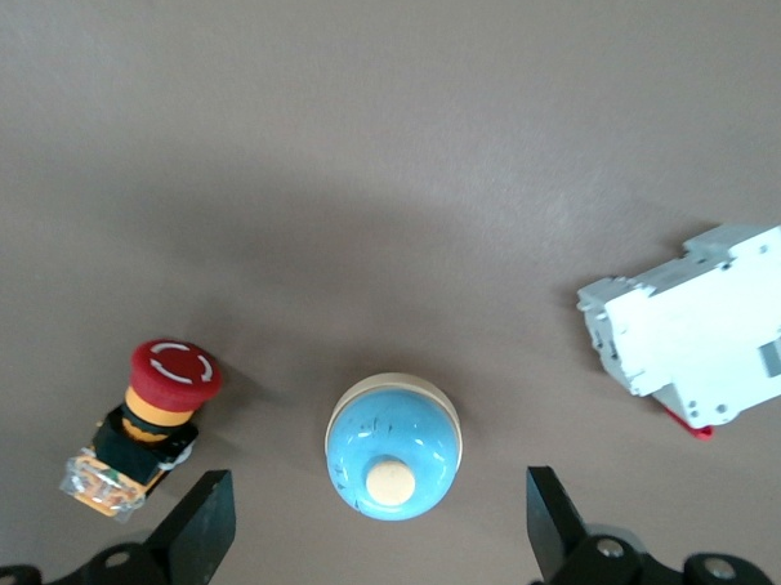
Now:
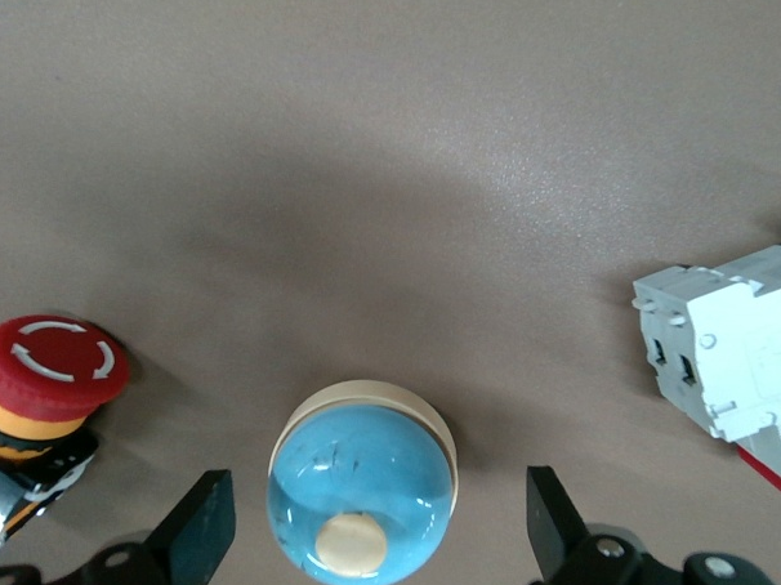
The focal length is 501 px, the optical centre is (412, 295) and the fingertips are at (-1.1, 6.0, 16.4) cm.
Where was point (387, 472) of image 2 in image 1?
[412, 434]
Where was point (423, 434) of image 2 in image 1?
[435, 408]
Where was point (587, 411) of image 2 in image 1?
[552, 386]
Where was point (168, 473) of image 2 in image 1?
[248, 452]
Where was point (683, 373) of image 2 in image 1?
[611, 352]
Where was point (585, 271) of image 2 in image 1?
[543, 284]
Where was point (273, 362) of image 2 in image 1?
[323, 364]
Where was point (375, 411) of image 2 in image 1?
[400, 393]
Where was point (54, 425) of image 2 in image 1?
[178, 415]
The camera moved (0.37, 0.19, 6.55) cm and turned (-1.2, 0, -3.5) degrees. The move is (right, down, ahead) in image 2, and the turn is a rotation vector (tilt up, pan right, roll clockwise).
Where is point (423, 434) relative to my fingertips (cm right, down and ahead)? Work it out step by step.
Match in image 1: (435, 408)
Lens distortion: small
Corrected for the turn = (435, 408) rotated by (1.2, 0, 3.5) degrees = (428, 398)
Shift in y = 398 - 434 = -36 px
Pixels from centre = 398 - 295 = 103 px
Depth = (focal length * move down - pixels from centre * move ahead) / shift = (501 * 0.19 - 103 * 6.55) / (-36) = (95.19 - 674.65) / (-36) = -579.46 / (-36) = 16.1 cm
Right of the camera = (x - centre x) * depth / focal length = (423 - 412) * 16.1 / 501 = 0.4 cm
Down from the camera = (y - centre y) * depth / focal length = (434 - 295) * 16.1 / 501 = 4.5 cm
From the fingertips = (right, down, depth) - fingertips = (0.4, 4.5, 16.1) - (-1.1, 6.0, 16.4) = (1.5, -1.5, -0.3) cm
Would closing now pinch that exact spot? maybe
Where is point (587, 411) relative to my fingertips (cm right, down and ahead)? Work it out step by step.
Match in image 1: (552, 386)
Lens distortion: small
Corrected for the turn = (552, 386) rotated by (1.2, 0, 3.5) degrees = (546, 384)
Shift in x = 546 - 587 = -41 px
Pixels from centre = 546 - 412 = 134 px
Depth = (focal length * move right - pixels from centre * move ahead) / shift = (501 * 0.37 - 134 * 6.55) / (-41) = (185.37 - 877.7) / (-41) = -692.33 / (-41) = 16.9 cm
Right of the camera = (x - centre x) * depth / focal length = (587 - 412) * 16.9 / 501 = 5.9 cm
Down from the camera = (y - centre y) * depth / focal length = (411 - 295) * 16.9 / 501 = 3.9 cm
From the fingertips = (right, down, depth) - fingertips = (5.9, 3.9, 16.9) - (-1.1, 6.0, 16.4) = (7.0, -2.1, 0.5) cm
Would closing now pinch that exact spot? no
